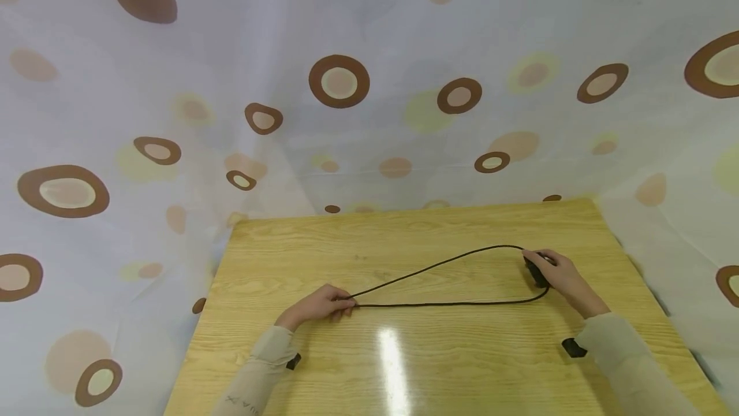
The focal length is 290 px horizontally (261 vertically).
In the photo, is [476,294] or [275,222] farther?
[275,222]

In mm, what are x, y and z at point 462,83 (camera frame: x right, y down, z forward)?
(167, -233, 477)

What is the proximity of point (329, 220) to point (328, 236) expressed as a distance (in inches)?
2.42

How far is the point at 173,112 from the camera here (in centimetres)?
50.4

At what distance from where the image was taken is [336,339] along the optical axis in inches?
24.40

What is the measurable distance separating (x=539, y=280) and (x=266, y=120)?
0.628 metres

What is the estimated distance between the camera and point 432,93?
19.35 inches

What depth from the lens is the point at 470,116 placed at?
1.737 feet

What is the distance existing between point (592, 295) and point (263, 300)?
0.665 m

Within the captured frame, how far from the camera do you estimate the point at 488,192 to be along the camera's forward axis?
0.731 meters

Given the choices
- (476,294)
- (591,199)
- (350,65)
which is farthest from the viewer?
(591,199)

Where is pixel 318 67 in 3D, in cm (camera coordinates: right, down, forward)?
(-7.1, -25.4, 46.2)

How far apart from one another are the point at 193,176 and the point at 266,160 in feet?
0.541

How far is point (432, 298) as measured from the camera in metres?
0.636

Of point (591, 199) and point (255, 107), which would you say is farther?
point (591, 199)

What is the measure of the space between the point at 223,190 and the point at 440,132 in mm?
537

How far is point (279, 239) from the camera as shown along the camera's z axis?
0.809 meters

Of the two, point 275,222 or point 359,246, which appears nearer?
point 359,246

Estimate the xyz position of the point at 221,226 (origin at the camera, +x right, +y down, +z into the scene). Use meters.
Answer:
(-0.392, 0.054, 0.793)

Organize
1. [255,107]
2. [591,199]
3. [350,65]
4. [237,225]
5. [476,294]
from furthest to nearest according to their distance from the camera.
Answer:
[237,225], [591,199], [476,294], [255,107], [350,65]

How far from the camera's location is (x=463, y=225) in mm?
746

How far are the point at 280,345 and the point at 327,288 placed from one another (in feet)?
0.479

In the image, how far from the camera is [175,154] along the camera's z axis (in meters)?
0.536
